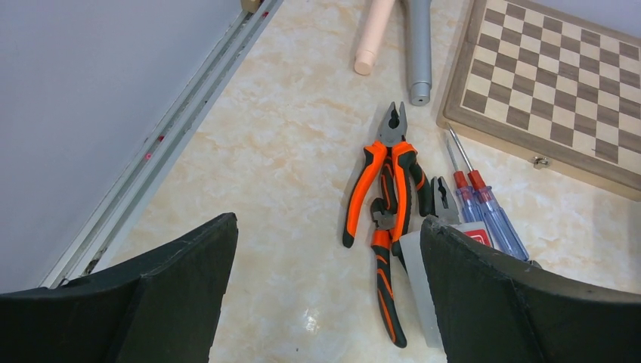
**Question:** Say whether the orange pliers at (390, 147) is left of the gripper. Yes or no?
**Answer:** No

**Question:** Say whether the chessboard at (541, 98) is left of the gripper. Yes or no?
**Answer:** No

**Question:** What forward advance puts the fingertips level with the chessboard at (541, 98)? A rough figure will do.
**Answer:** 30 cm

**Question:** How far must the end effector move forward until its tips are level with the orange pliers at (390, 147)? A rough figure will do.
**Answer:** 20 cm

